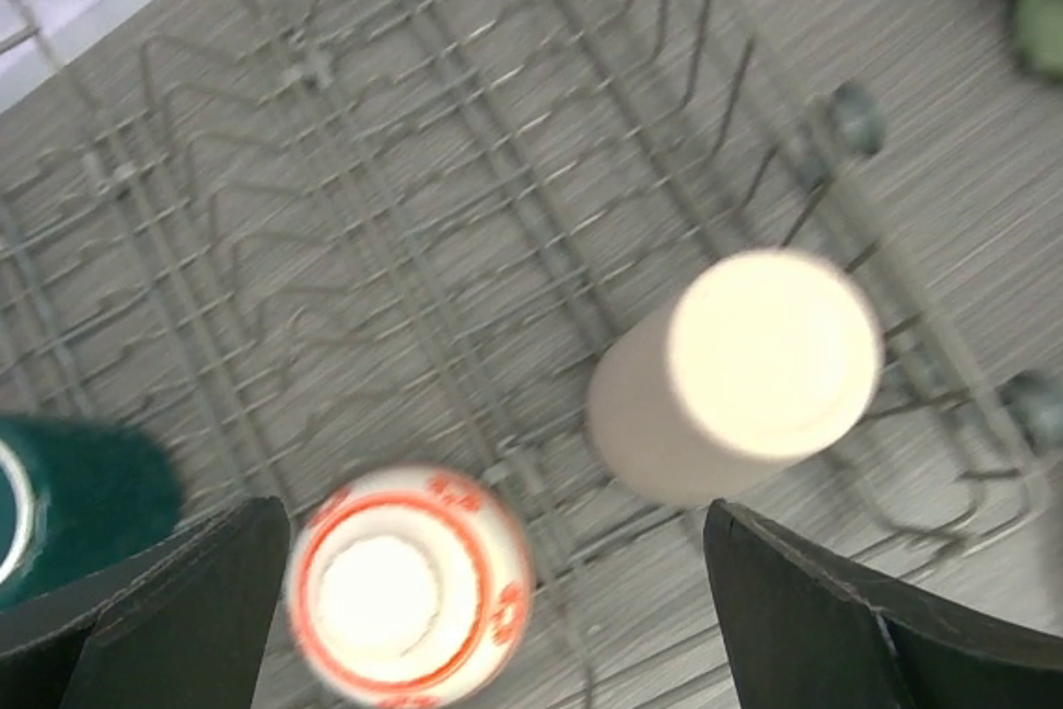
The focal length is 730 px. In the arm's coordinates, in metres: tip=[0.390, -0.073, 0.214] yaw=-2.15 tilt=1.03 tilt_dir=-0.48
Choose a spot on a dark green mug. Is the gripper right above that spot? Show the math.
Dark green mug: pixel (28, 503)
Spot straight below the gripper: (563, 522)
Gap right in the image ≈ -0.197 m
Gap up in the image ≈ 0.007 m
Image right, in the arm's axes = (cos(yaw), sin(yaw)) = (cos(-2.15), sin(-2.15)) = (-0.547, -0.837)
Image up, in the arm's axes = (-sin(yaw), cos(yaw)) = (0.837, -0.547)
Move = gap right * image right + gap up * image up = -0.197 * (-0.547, -0.837) + 0.007 * (0.837, -0.547) = (0.114, 0.161) m
New position = tip + move = (0.390, -0.073) + (0.114, 0.161) = (0.504, 0.088) m
Length of the move = sqrt(0.114^2 + 0.161^2) = 0.197 m
Lined up (within 0.02 m)? 0.197 >= 0.02, so no
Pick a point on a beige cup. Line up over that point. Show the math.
Beige cup: pixel (750, 373)
Spot straight below the gripper: (563, 522)
Gap right in the image ≈ 0.062 m
Gap up in the image ≈ 0.040 m
Image right, in the arm's axes = (cos(yaw), sin(yaw)) = (cos(-2.15), sin(-2.15)) = (-0.547, -0.837)
Image up, in the arm's axes = (-sin(yaw), cos(yaw)) = (0.837, -0.547)
Move = gap right * image right + gap up * image up = 0.062 * (-0.547, -0.837) + 0.040 * (0.837, -0.547) = (0.000, -0.074) m
New position = tip + move = (0.390, -0.073) + (0.000, -0.074) = (0.390, -0.147) m
Length of the move = sqrt(0.000^2 + (-0.074)^2) = 0.074 m
Lined up before moving (within 0.02 m)? 0.074 >= 0.02, so no
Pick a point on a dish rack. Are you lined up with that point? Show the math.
Dish rack: pixel (370, 221)
Spot straight below the gripper: (563, 522)
Gap right in the image ≈ -0.094 m
Gap up in the image ≈ 0.149 m
Image right, in the arm's axes = (cos(yaw), sin(yaw)) = (cos(-2.15), sin(-2.15)) = (-0.547, -0.837)
Image up, in the arm's axes = (-sin(yaw), cos(yaw)) = (0.837, -0.547)
Move = gap right * image right + gap up * image up = -0.094 * (-0.547, -0.837) + 0.149 * (0.837, -0.547) = (0.176, -0.003) m
New position = tip + move = (0.390, -0.073) + (0.176, -0.003) = (0.566, -0.076) m
Length of the move = sqrt(0.176^2 + (-0.003)^2) = 0.176 m
Lined up (within 0.02 m)? 0.176 >= 0.02, so no
